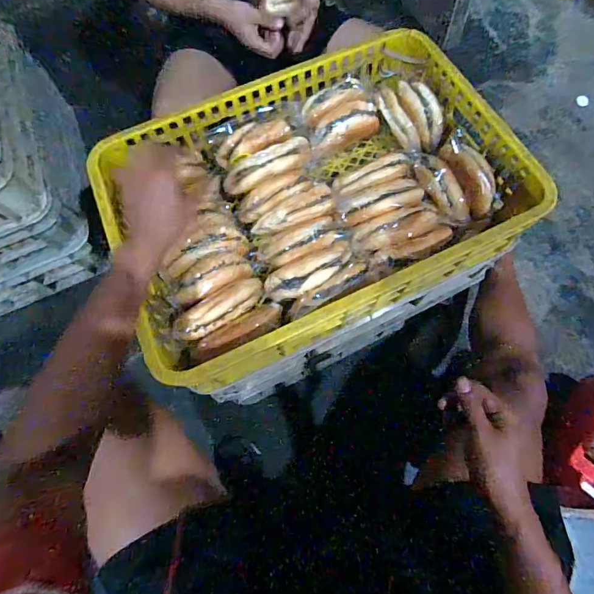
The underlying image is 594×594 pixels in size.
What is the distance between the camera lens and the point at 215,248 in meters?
0.627

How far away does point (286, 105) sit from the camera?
2.294 feet

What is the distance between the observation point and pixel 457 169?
651 mm

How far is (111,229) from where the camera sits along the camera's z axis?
588mm

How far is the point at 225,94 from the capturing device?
64.6 cm

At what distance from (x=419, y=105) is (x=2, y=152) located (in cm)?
71.1

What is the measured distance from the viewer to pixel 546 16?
1289 mm

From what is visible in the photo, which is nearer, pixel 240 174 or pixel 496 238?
pixel 496 238

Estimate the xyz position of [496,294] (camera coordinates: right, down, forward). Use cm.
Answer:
(39.8, -1.1, 79.8)

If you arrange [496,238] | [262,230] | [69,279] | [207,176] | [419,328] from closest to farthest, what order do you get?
[496,238], [262,230], [207,176], [419,328], [69,279]

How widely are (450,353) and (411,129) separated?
45.9 cm

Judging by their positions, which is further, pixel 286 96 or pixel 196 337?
pixel 286 96

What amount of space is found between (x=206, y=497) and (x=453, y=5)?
1268 mm

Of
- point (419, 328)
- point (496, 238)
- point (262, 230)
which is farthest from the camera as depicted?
point (419, 328)

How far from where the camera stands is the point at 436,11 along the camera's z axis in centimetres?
101.8

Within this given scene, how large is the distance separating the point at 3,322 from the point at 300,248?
0.847 m

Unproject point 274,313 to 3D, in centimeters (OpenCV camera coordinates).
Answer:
(-3.2, 1.9, 63.1)

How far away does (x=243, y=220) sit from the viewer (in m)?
0.707

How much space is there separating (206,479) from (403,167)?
1.865 ft

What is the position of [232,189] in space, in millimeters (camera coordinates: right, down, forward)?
(-106, -185, 669)

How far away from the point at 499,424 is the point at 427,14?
3.634ft

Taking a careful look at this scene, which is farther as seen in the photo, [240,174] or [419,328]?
[419,328]

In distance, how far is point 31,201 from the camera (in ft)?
2.463
